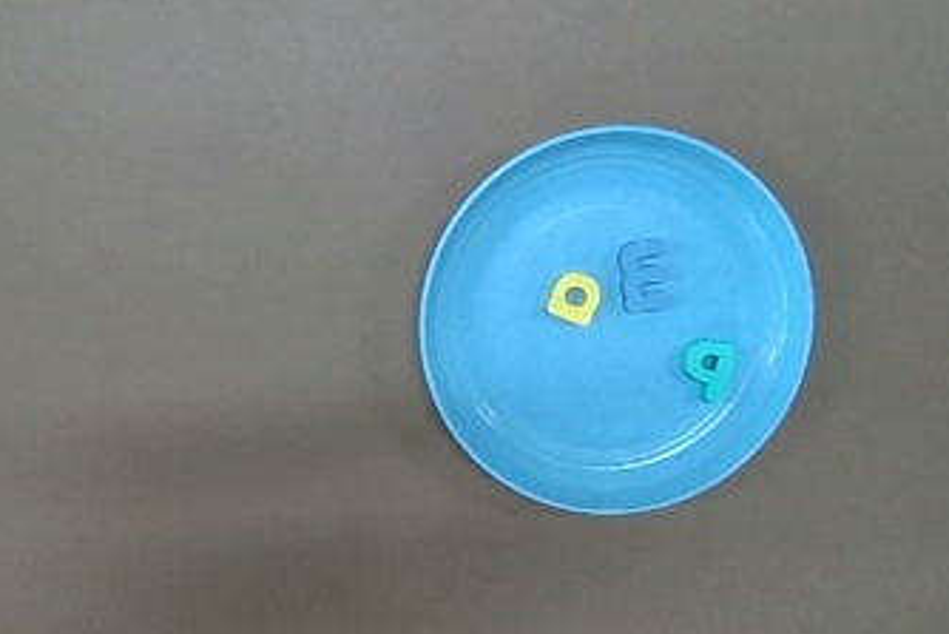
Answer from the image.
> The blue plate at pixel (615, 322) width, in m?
0.195
